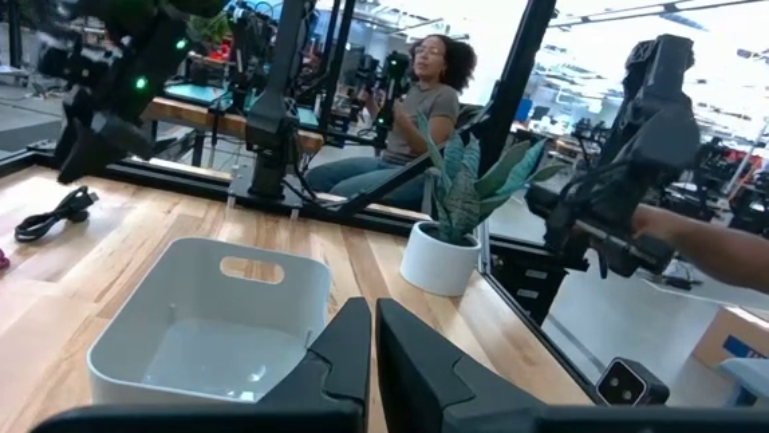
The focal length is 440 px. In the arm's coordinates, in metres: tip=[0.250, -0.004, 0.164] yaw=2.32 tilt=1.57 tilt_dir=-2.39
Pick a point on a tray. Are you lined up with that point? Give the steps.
Tray: pixel (213, 337)
Where the gripper would land if lowered vertically: below the image
Offset right in the image ≈ -0.089 m
Offset up in the image ≈ 0.241 m
Image right, in the arm's axes = (cos(yaw), sin(yaw)) = (cos(2.32), sin(2.32)) = (-0.681, 0.732)
Image up, in the arm's axes = (-sin(yaw), cos(yaw)) = (-0.732, -0.681)
Move = offset right × image right + offset up × image up = -0.089 × (-0.681, 0.732) + 0.241 × (-0.732, -0.681) = (-0.116, -0.229) m
Goal = tip + move = (0.250, -0.004) + (-0.116, -0.229) = (0.134, -0.233) m
Length of the move = √((-0.116)² + (-0.229)²) = 0.257 m
Lined up (within 0.02 m)? 0.257 ≥ 0.02, so no
